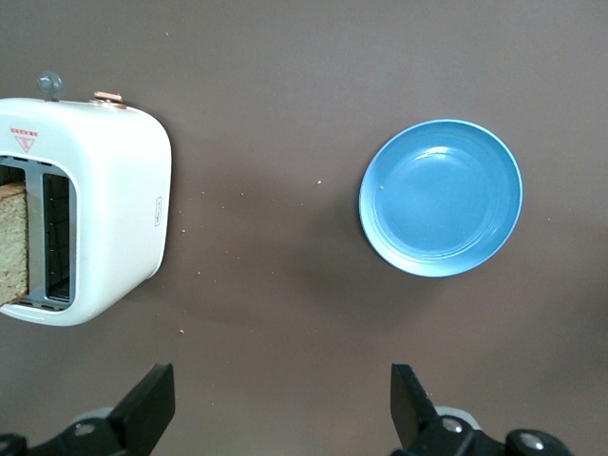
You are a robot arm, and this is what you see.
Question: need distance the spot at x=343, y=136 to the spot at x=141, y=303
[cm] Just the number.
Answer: 38

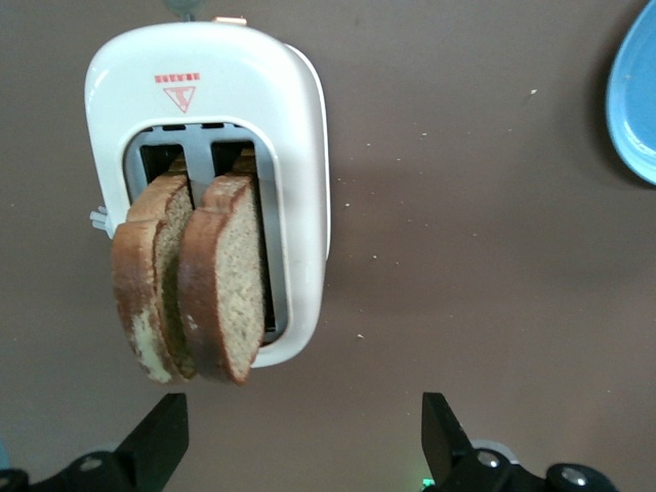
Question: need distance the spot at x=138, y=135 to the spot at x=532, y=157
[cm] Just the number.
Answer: 34

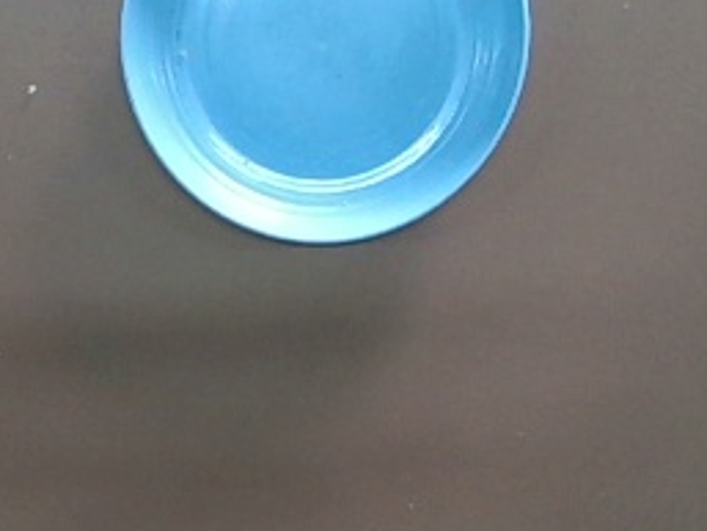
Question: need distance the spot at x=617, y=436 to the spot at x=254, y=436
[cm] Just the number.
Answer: 20

